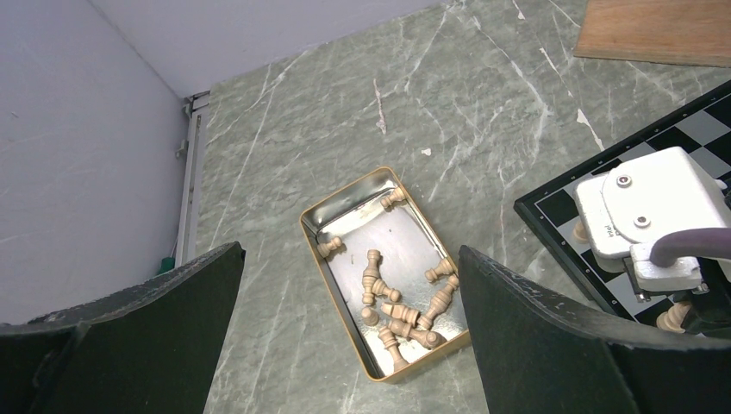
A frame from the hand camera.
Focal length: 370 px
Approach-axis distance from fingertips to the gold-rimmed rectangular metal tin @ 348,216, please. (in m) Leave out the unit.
0.192
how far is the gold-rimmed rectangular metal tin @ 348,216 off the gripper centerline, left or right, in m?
0.015 to the left
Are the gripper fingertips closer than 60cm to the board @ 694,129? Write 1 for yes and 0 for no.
1
